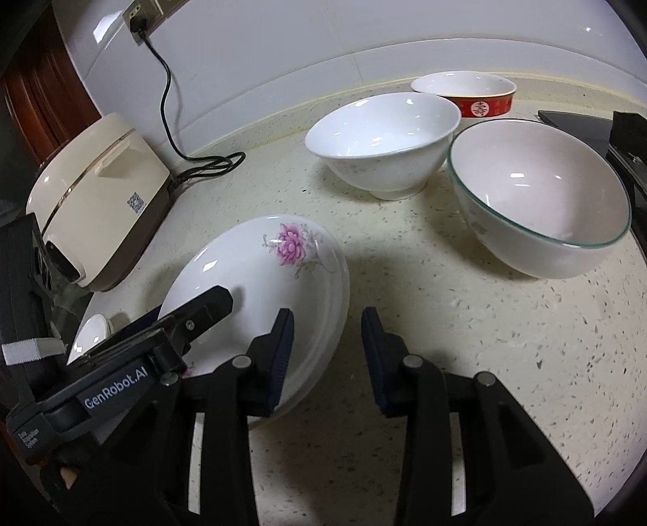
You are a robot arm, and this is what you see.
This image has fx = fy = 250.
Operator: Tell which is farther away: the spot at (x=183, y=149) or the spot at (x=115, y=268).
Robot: spot at (x=183, y=149)
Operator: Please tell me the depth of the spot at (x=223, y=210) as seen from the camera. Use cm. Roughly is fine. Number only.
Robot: 25
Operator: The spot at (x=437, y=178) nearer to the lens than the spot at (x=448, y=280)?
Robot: nope
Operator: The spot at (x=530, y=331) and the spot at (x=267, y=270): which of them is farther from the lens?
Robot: spot at (x=267, y=270)
